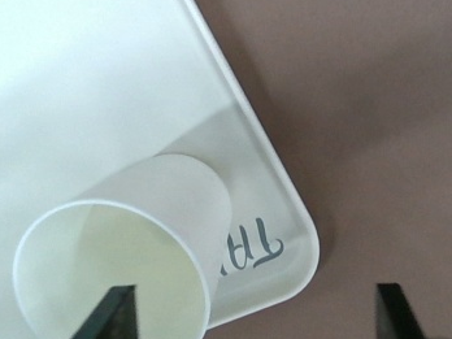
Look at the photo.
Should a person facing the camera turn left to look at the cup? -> no
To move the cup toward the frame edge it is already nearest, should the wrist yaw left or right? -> right
